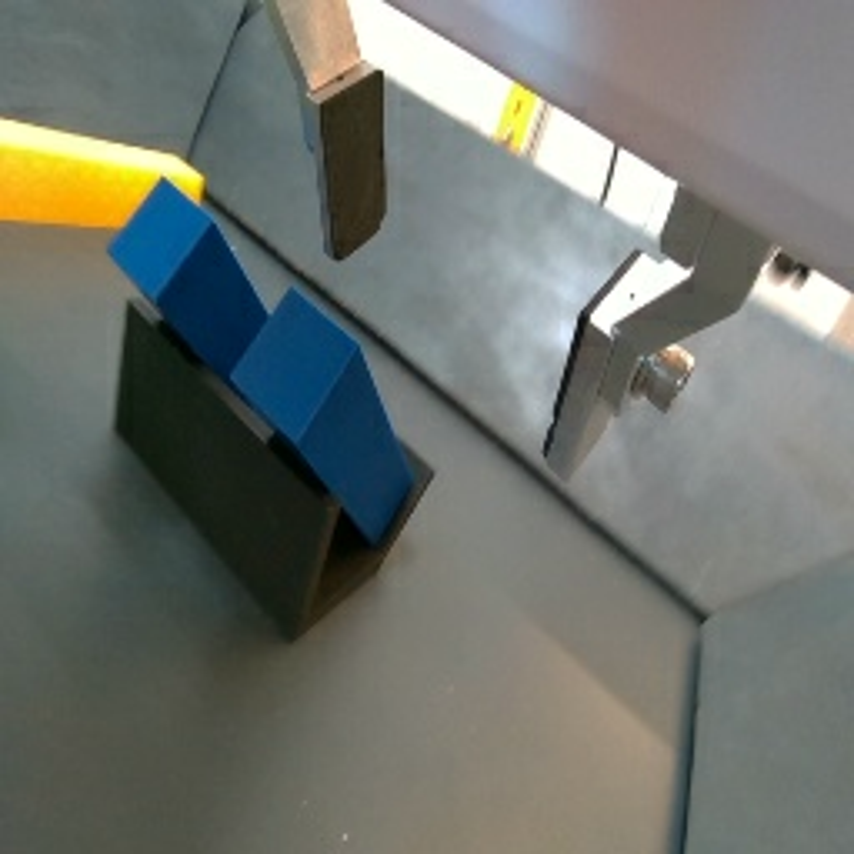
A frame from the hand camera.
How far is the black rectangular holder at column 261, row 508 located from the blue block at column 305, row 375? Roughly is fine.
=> Approx. 6 cm.
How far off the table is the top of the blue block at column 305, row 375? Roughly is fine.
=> Approx. 9 cm.
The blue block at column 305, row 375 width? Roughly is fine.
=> Approx. 3 cm.
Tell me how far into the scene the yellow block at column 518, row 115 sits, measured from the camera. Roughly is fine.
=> Approx. 53 cm.
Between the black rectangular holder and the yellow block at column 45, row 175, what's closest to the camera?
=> The black rectangular holder.
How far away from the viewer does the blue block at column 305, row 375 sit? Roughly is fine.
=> Approx. 16 cm.
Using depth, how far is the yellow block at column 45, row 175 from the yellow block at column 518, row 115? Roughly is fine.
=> Approx. 41 cm.
